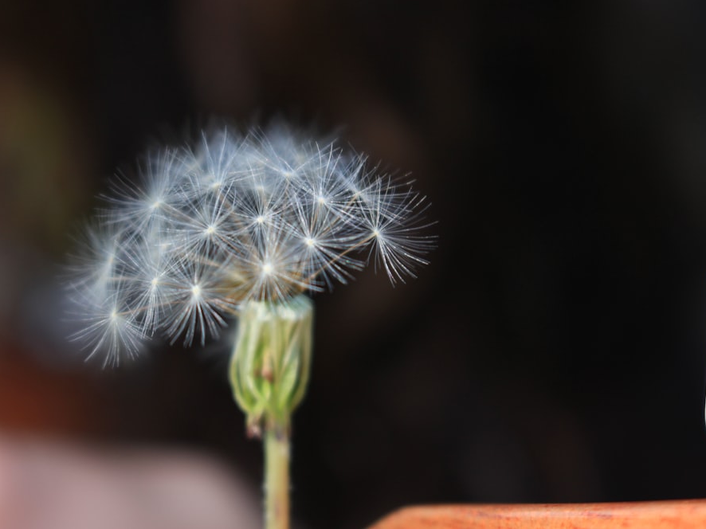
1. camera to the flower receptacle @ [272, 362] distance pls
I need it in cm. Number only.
11.2
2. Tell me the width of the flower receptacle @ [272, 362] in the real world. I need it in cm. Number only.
0.8
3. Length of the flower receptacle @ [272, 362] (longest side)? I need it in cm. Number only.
1.4
